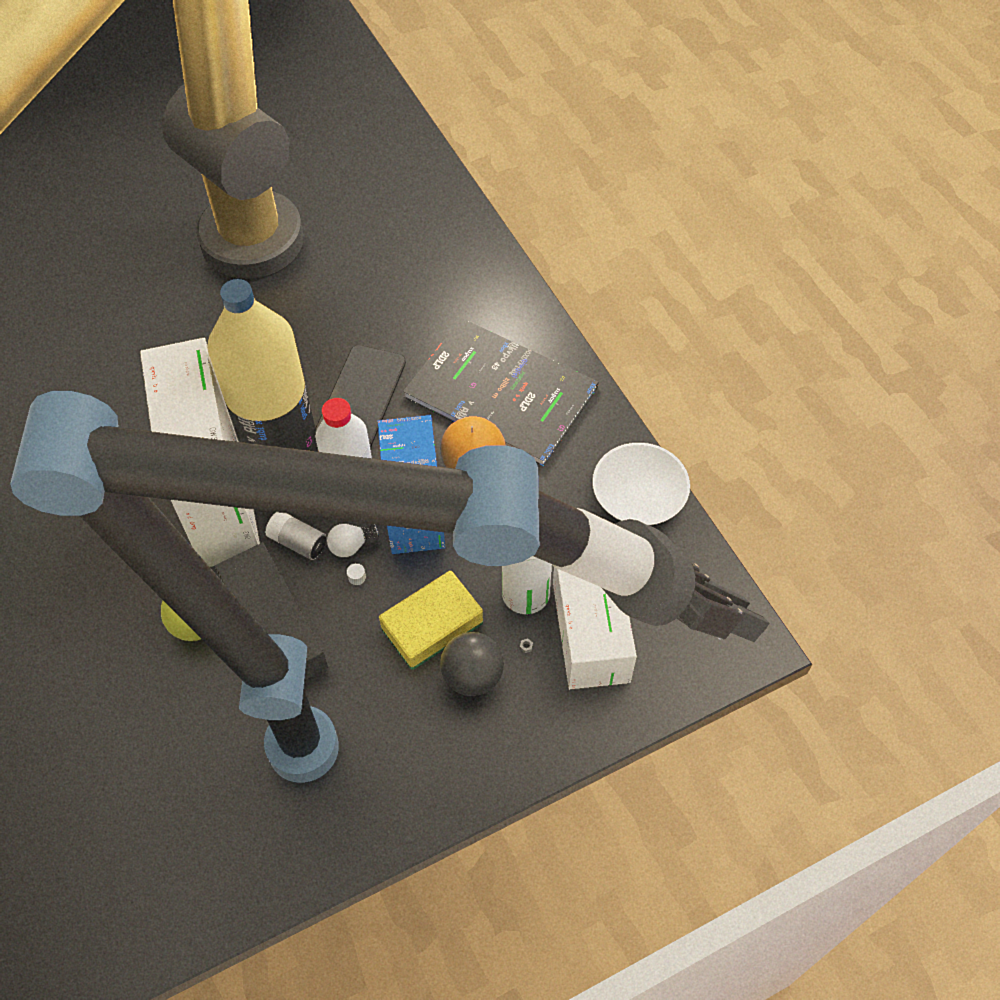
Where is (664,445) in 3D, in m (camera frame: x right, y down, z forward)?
(0.331, -0.110, 2.396)

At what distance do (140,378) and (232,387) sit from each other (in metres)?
0.32

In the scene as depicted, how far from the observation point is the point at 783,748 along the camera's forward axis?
2.07 m

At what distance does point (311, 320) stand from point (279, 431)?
29.4cm

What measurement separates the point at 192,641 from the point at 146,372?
29.6 centimetres

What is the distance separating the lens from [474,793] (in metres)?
1.21

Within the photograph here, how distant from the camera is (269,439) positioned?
4.257ft

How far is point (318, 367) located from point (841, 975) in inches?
49.16

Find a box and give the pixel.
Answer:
(592, 634)

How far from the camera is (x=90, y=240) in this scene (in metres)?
1.61

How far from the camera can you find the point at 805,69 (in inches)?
117.45

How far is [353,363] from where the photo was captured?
58.72 inches

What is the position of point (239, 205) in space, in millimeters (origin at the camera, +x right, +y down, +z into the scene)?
(-327, -370, 1498)

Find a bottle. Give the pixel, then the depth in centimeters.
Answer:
(260,373), 120.2 centimeters

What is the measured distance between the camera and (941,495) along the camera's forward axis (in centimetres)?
233.2

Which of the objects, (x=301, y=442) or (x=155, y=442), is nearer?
(x=155, y=442)

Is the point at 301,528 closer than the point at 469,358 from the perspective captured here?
Yes

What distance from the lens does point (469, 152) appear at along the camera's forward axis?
2.83 m

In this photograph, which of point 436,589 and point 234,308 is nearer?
point 234,308
